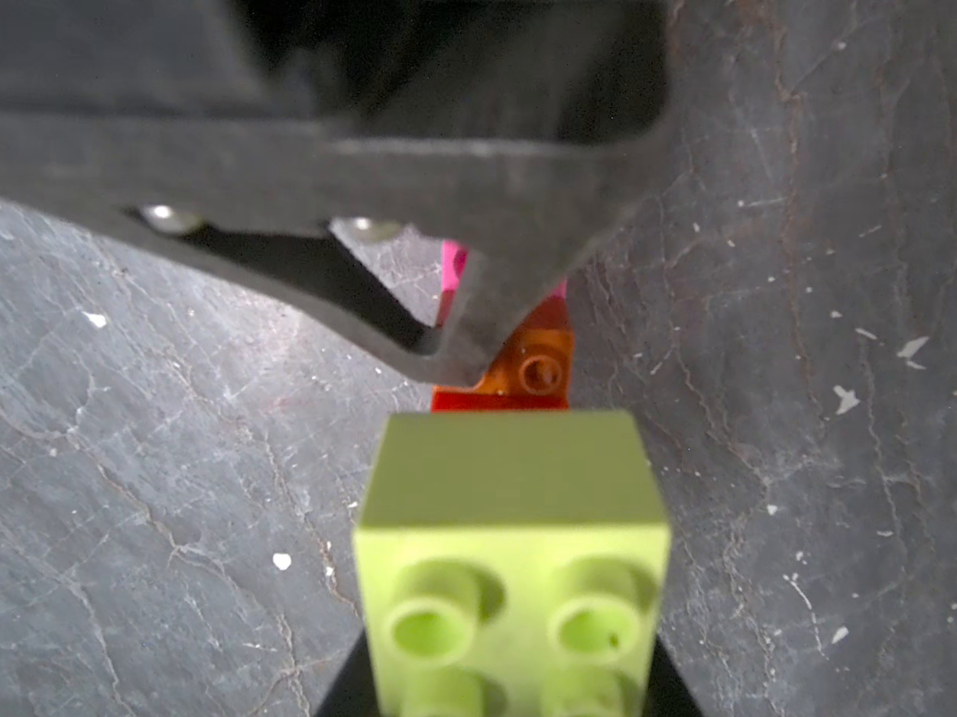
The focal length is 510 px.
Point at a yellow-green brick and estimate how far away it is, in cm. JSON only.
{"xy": [511, 528], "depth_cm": 5.9}
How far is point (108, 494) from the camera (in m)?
0.174
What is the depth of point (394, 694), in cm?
6.8
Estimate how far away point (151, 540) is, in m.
0.182
